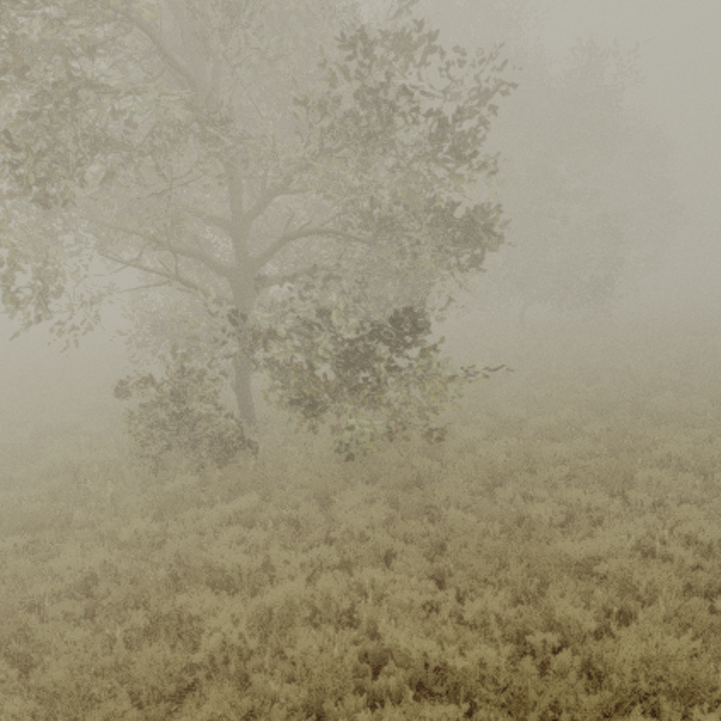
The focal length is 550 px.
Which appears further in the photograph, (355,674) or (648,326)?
(648,326)

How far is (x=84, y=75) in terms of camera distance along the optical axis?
8.24 m

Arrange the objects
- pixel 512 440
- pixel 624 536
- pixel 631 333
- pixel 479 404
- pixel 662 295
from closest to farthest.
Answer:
pixel 624 536, pixel 512 440, pixel 479 404, pixel 631 333, pixel 662 295

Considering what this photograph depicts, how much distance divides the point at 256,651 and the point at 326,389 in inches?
198

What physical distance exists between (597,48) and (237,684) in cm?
3080

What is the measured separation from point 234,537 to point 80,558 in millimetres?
2294

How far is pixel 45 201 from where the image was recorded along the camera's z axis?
8267 mm

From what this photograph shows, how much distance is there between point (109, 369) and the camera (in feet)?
88.4

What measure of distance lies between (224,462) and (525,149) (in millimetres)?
24593

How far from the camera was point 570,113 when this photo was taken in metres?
27.5

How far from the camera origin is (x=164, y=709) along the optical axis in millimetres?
4899

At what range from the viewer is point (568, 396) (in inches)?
605

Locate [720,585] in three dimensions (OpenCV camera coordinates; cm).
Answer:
(459, 289, 654)

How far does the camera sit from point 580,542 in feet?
23.7

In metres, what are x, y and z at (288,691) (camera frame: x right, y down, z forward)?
(-0.70, 3.26, 5.03)

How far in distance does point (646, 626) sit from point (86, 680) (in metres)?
6.05

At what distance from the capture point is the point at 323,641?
5.73 meters

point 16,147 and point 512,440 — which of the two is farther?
point 512,440

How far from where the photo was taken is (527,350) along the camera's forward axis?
80.0 feet

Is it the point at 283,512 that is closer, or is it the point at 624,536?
the point at 624,536

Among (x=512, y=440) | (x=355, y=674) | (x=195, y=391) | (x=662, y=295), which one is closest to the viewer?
(x=355, y=674)

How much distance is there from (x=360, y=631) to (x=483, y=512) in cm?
355

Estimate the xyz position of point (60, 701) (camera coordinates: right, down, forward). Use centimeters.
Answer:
(-298, 340, 512)
